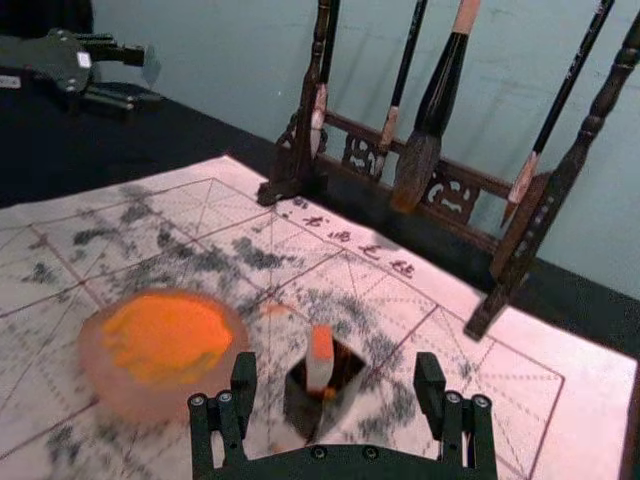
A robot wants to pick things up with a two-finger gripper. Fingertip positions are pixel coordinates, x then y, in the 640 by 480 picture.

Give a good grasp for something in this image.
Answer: [[276, 347], [370, 397]]

